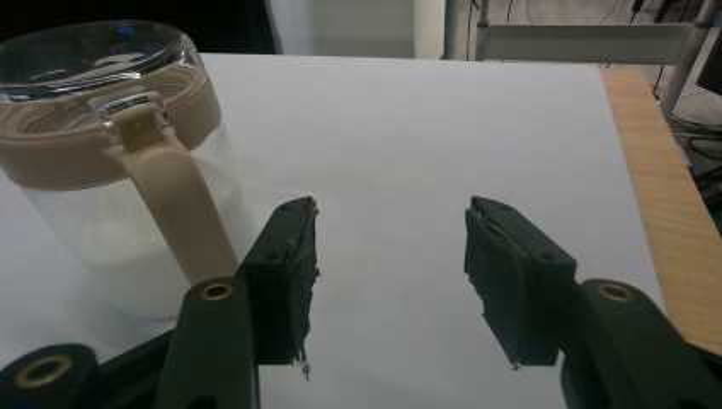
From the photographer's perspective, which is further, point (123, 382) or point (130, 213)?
point (130, 213)

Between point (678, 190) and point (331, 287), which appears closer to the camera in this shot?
point (331, 287)

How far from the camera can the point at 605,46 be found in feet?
4.924

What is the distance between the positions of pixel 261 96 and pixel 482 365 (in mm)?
342

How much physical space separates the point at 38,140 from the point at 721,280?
29.3 centimetres

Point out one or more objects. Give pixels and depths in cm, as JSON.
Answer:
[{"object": "jar", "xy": [120, 195], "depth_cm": 12.5}]

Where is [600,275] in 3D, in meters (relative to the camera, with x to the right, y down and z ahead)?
(0.111, 0.033, 0.171)

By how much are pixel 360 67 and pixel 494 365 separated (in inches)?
14.87

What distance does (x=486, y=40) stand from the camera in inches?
63.69

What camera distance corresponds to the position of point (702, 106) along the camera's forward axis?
153.6 centimetres

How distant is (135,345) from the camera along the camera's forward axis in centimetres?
16.1

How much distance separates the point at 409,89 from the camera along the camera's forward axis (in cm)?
37.1

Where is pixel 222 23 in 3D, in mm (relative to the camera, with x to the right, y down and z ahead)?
(-523, -686, 1394)

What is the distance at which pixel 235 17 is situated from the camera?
1406mm

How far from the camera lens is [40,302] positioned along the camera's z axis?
0.187 m

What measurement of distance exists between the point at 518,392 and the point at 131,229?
15.2cm

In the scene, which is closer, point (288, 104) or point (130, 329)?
point (130, 329)

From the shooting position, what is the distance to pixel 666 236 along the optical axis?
0.208m
